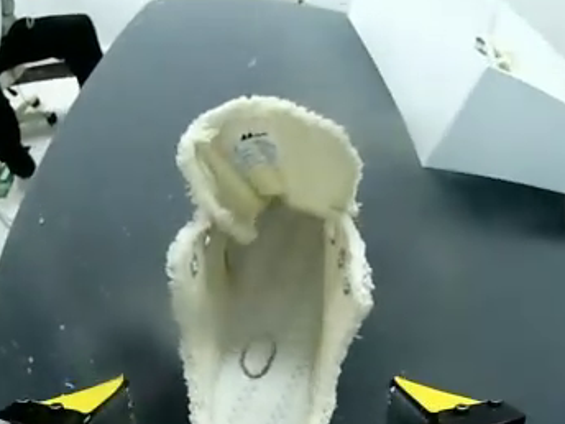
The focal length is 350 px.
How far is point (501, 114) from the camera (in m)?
0.254
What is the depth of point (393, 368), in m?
0.239
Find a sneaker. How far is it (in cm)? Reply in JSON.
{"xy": [270, 301], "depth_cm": 24.3}
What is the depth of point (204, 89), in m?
0.351
